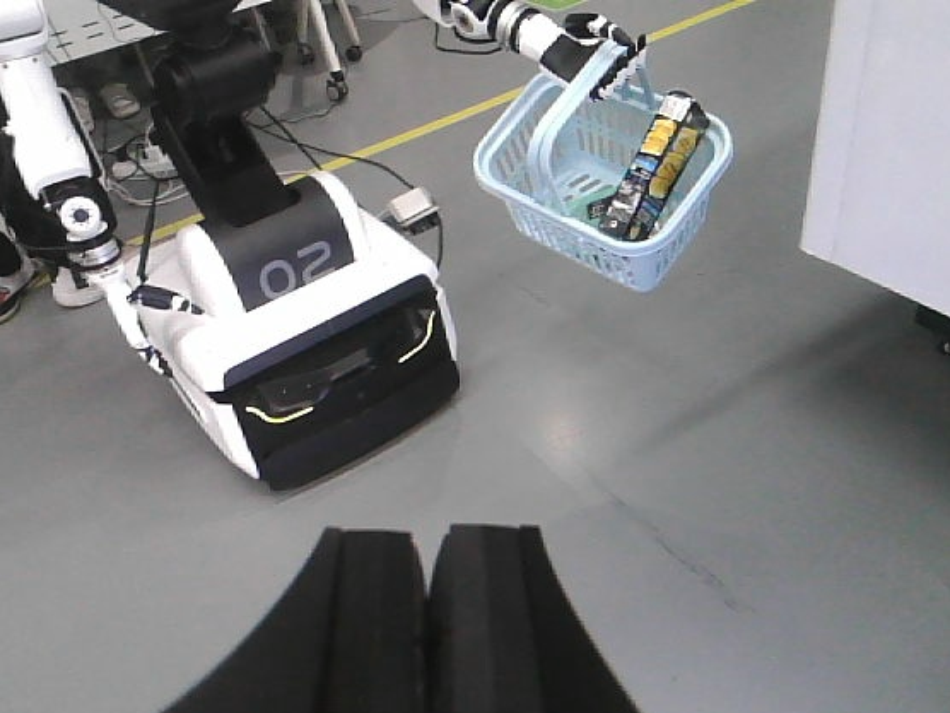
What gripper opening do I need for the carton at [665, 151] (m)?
approximately 0.063 m
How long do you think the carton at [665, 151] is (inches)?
approximately 7.5 in
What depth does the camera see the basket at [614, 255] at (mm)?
approximately 1072 mm
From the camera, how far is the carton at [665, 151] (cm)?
approximately 104.8 cm
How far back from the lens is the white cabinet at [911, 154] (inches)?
approximately 37.8 in
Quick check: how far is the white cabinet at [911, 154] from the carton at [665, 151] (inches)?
approximately 10.6 in
